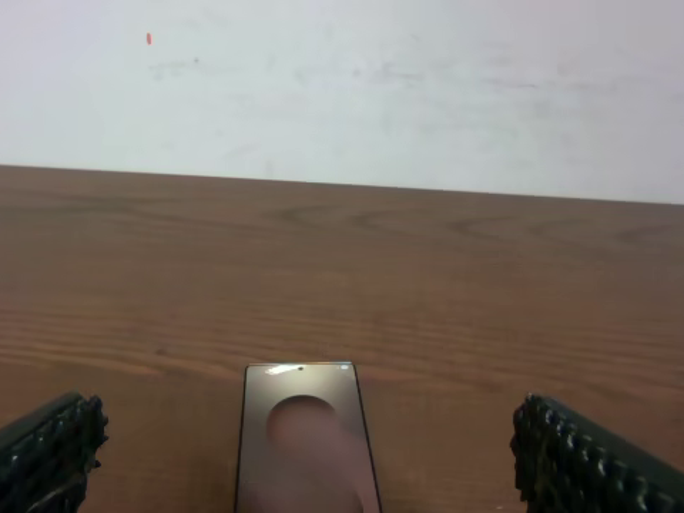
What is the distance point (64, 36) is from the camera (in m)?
0.51

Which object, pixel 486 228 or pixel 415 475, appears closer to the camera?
pixel 415 475

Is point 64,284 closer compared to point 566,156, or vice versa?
point 64,284

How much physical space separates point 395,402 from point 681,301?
31.4 cm

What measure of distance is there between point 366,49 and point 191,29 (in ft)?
0.66

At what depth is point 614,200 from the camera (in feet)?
2.12

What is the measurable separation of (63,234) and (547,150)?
0.58m

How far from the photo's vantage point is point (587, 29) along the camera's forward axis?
53.8 centimetres

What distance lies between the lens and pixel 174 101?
55.2cm

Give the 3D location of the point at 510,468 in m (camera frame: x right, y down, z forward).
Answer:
(0.099, 0.125, 0.278)

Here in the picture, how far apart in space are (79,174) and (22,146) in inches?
3.28

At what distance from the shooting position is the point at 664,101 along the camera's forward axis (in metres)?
0.59

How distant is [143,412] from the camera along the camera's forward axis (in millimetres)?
282

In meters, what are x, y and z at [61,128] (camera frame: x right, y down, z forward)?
(-0.356, -0.162, 0.561)

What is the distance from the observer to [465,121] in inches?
23.02

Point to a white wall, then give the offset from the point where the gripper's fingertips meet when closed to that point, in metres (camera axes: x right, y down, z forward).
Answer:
(307,86), offset (-0.035, -0.238, 0.457)

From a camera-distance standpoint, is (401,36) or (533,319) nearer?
(533,319)

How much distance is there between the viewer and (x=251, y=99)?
1.824 feet
